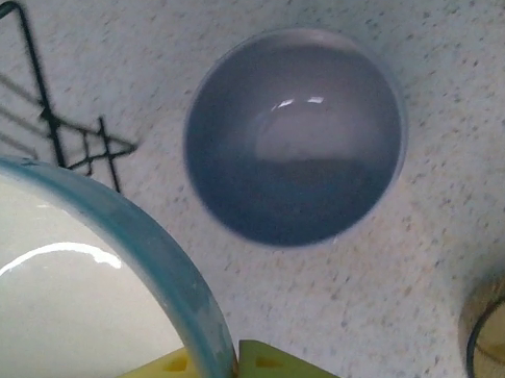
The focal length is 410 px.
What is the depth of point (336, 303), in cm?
25.9
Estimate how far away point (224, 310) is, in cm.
28.7
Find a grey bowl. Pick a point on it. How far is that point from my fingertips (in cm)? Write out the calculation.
Where the fingertips would meet: at (224, 364), depth ≈ 9.3 cm
Grey bowl: at (296, 131), depth ≈ 26.5 cm
Forward = object depth − fingertip depth = 26.5 − 9.3 = 17.2 cm
Right of the fingertips ≈ 4.9 cm
Down from the fingertips ≈ -8.8 cm
Total distance = √(forward² + right² + down²) = √(17.2² + 4.9² + (-8.8)²) = 19.9 cm
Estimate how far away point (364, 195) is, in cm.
21.6
